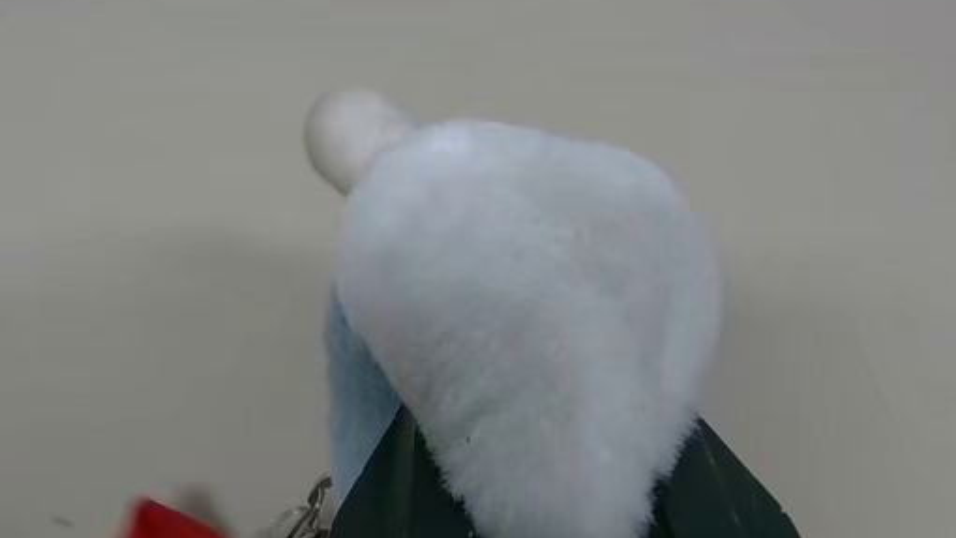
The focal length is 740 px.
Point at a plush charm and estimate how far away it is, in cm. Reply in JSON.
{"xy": [527, 287], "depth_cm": 6.7}
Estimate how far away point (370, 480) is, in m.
0.067
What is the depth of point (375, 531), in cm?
6.3
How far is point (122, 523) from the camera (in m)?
0.148
